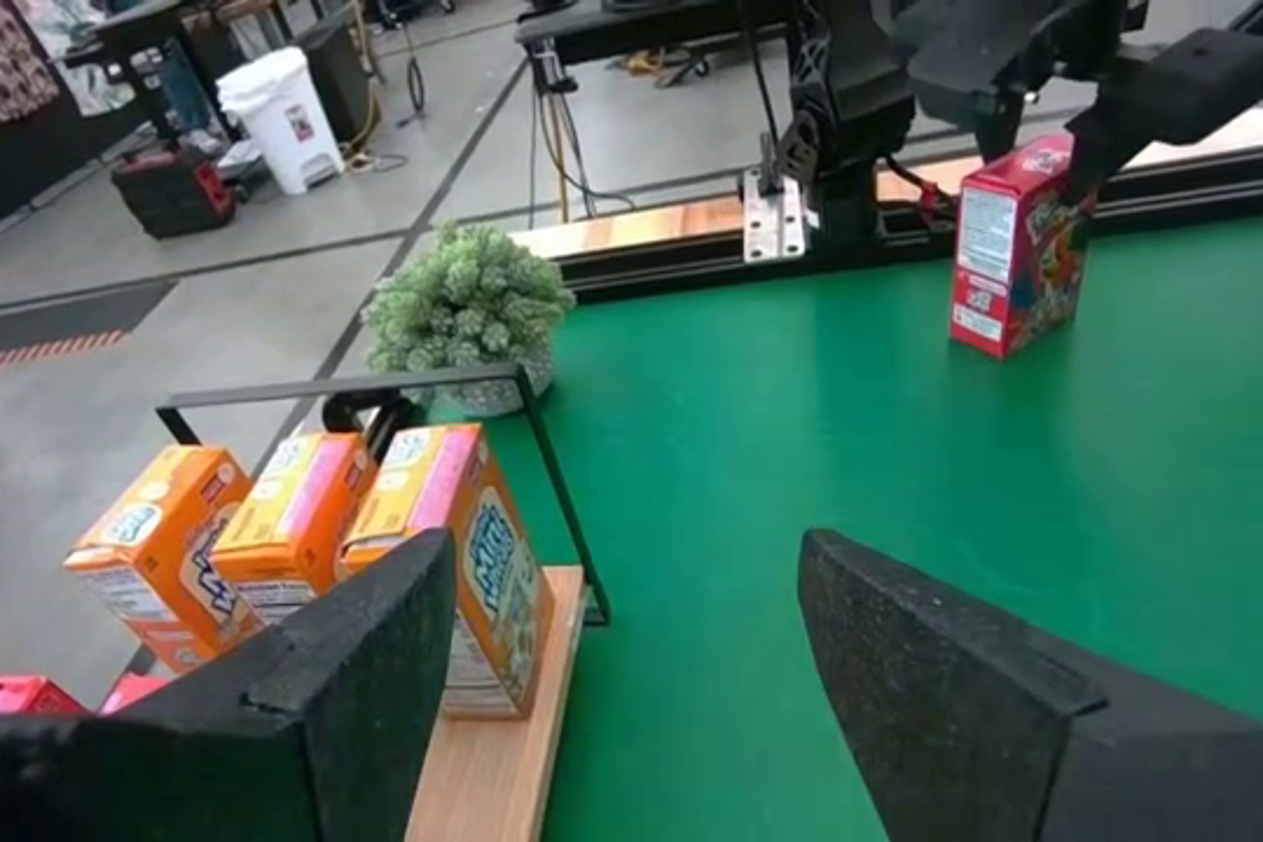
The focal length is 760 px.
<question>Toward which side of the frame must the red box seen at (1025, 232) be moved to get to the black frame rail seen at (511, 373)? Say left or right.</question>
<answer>left</answer>
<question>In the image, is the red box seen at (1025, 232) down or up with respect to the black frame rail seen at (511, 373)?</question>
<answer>up</answer>
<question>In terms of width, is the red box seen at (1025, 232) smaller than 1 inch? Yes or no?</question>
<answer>No</answer>
